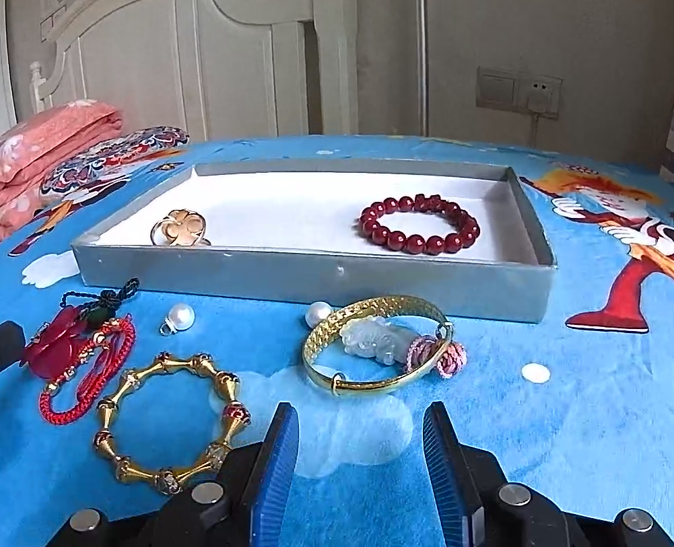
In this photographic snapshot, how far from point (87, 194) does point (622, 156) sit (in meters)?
0.93

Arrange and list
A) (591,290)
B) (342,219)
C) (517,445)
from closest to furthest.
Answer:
1. (517,445)
2. (591,290)
3. (342,219)

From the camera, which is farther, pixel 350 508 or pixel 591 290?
pixel 591 290

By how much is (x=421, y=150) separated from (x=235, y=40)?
2.282 ft

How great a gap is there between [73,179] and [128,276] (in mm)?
666

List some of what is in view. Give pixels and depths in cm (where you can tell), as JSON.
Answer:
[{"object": "gold ring", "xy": [180, 228]}, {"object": "jade charm", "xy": [376, 348], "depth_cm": 16.9}, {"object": "dark red bead bracelet", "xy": [420, 224]}, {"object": "gold bamboo bangle", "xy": [169, 419]}, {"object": "grey tray", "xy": [316, 280], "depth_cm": 20.4}]

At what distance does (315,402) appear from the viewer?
15.7 centimetres

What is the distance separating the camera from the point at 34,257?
1.048ft

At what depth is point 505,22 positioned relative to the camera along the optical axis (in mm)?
674

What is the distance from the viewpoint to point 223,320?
0.21m

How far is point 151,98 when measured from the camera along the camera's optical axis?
1.10 meters

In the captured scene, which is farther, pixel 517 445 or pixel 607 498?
pixel 517 445

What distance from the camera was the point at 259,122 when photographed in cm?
98.5

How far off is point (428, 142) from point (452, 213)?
0.27 meters

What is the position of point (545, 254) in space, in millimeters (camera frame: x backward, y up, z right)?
(-193, 11, 106)

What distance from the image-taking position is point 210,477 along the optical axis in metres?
0.13

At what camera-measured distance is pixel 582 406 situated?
0.459 feet

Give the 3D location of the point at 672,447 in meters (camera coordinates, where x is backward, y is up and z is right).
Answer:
(-0.112, -0.065, 0.131)
